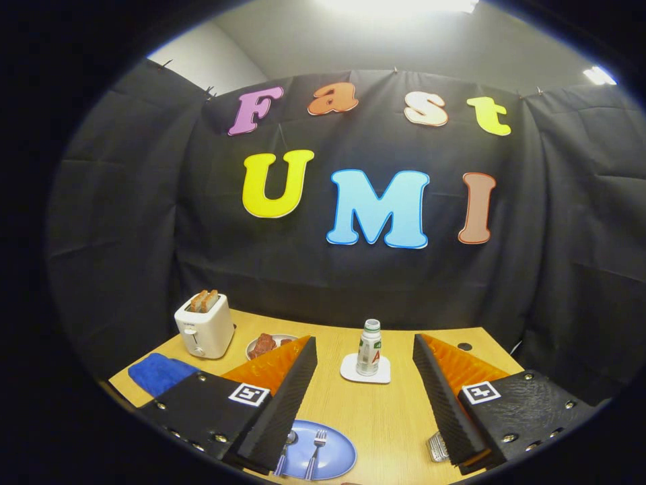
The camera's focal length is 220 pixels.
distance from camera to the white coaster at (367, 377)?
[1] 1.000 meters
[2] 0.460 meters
[2]
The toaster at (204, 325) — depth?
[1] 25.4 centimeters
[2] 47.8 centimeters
[2]
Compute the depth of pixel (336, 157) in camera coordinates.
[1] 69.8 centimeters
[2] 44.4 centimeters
[1]
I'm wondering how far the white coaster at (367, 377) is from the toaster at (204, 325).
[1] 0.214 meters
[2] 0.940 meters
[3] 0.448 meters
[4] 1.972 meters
[3]
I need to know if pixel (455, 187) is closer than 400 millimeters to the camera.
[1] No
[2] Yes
[1]
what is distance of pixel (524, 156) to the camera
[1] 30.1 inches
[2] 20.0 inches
[2]
